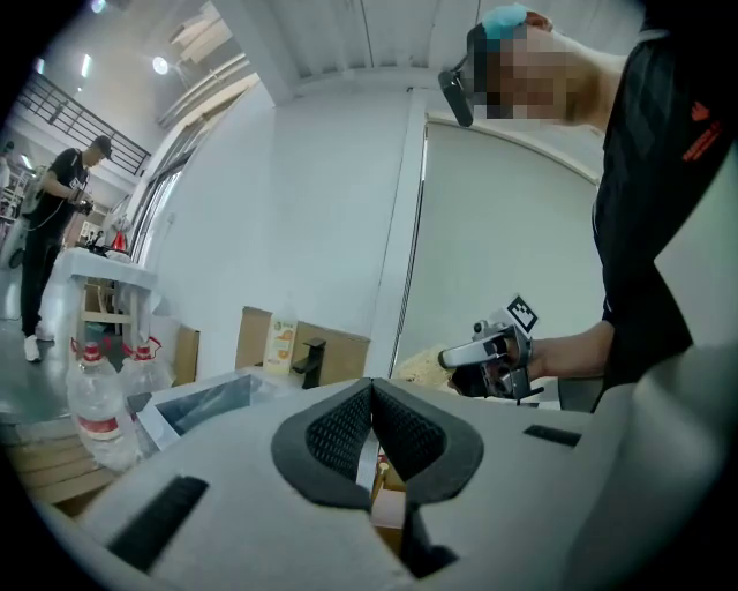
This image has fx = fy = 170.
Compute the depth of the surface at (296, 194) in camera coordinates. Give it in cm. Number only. 80.8
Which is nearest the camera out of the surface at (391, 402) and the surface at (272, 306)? surface at (391, 402)
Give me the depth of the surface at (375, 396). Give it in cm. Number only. 9.5
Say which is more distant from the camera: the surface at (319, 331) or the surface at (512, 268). surface at (512, 268)
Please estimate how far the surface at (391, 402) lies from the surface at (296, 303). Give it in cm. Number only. 69.9
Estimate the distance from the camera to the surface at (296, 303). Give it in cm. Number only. 70.6
